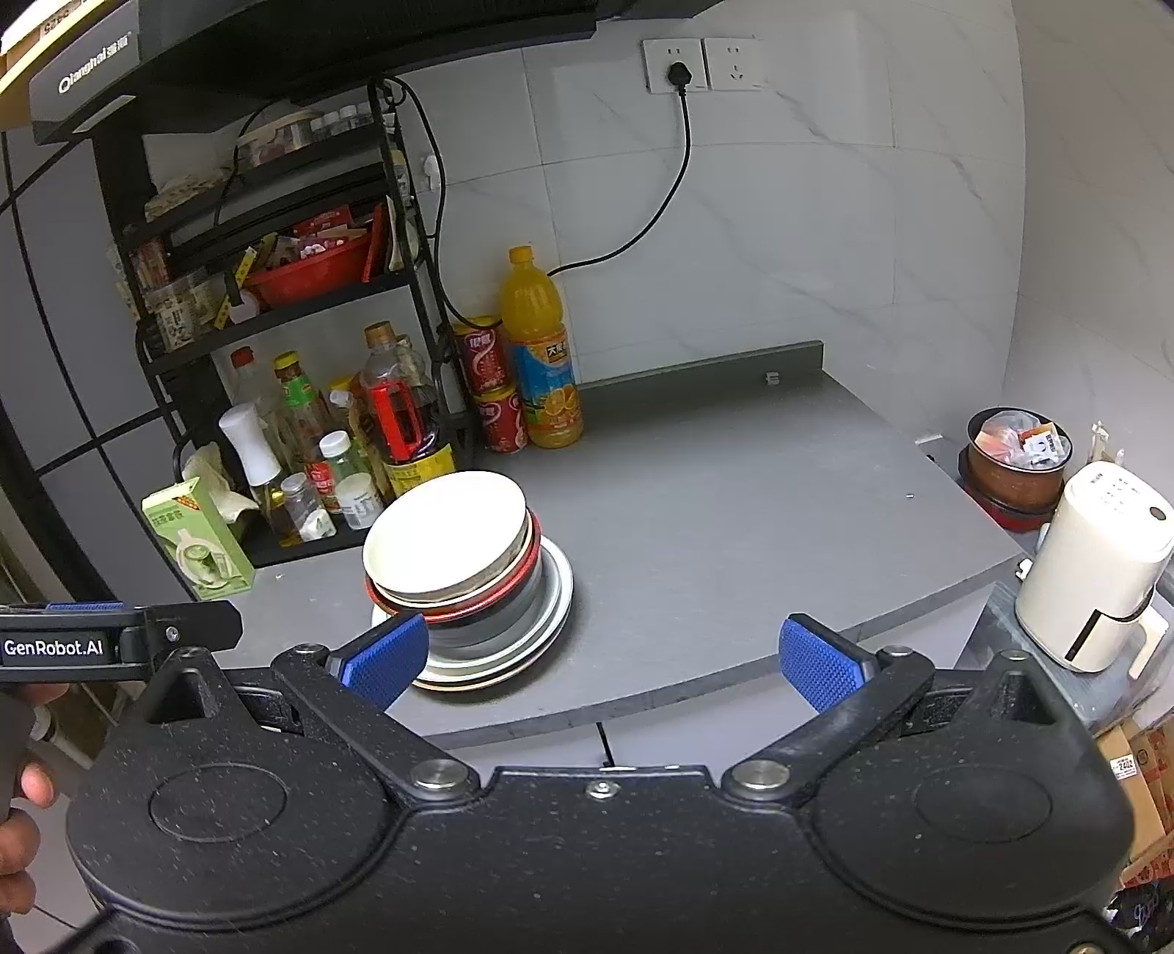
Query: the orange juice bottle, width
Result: about 7.1 cm
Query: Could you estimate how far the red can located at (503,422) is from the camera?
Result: about 72.9 cm
